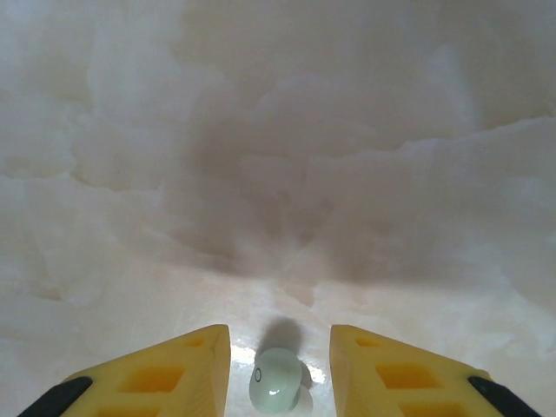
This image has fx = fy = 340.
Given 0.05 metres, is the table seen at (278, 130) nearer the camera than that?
no

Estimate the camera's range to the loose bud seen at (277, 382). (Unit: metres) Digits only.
0.106

